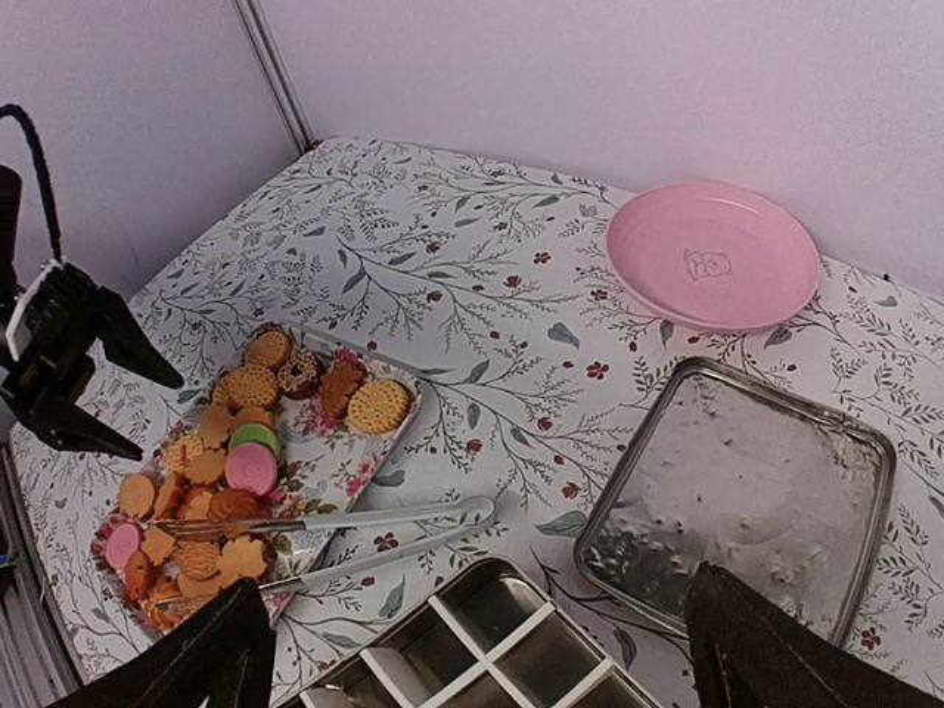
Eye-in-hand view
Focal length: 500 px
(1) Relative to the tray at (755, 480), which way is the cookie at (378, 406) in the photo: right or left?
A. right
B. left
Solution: B
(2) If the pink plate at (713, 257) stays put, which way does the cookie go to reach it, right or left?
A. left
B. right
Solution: B
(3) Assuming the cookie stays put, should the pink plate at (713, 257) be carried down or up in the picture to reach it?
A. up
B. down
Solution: B
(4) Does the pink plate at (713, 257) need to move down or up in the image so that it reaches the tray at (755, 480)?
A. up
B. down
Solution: B
